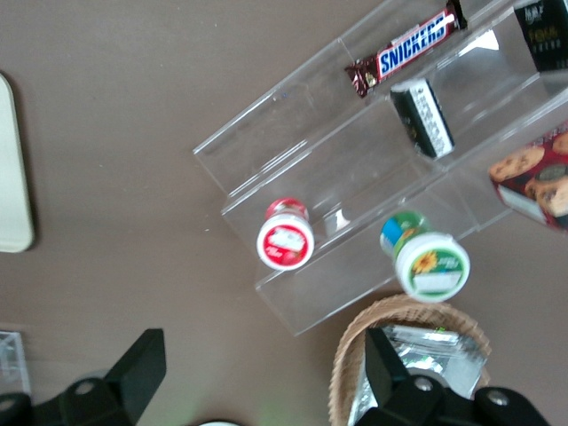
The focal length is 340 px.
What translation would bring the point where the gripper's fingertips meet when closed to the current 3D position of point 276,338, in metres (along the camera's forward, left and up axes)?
(0.418, 0.010, -0.157)

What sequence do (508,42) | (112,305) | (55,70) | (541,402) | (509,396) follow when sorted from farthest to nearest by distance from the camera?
(541,402), (112,305), (55,70), (508,42), (509,396)

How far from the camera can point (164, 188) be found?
19.50 inches

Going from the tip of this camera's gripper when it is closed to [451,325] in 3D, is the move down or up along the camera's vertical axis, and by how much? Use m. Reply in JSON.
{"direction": "down", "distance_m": 0.116}

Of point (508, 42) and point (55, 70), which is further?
point (55, 70)

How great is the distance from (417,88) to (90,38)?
408mm

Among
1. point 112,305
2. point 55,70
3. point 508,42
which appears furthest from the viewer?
point 112,305

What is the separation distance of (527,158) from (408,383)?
28.8cm

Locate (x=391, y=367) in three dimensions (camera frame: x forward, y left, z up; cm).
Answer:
(10.6, -3.2, -4.8)

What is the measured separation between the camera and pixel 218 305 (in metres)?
0.56

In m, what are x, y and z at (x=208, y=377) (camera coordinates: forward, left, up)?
(0.602, 0.142, -0.291)

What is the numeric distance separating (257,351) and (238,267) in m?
0.16

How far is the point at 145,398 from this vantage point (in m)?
0.12

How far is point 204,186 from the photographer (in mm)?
494

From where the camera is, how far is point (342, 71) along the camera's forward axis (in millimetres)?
442

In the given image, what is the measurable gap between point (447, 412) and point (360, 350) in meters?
0.47

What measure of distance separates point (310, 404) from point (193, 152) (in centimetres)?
48.5

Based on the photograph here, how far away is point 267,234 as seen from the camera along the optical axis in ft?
1.07

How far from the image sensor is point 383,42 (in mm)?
430

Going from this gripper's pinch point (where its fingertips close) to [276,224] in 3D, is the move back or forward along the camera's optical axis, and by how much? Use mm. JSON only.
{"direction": "forward", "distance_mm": 170}

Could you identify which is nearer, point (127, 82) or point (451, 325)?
point (127, 82)

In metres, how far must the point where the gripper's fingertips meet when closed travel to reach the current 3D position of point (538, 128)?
0.32

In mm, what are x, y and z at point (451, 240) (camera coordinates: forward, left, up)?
(269, -129, -22)

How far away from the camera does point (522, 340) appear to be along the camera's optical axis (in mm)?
565

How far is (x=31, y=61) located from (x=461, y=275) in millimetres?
563

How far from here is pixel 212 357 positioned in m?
0.59
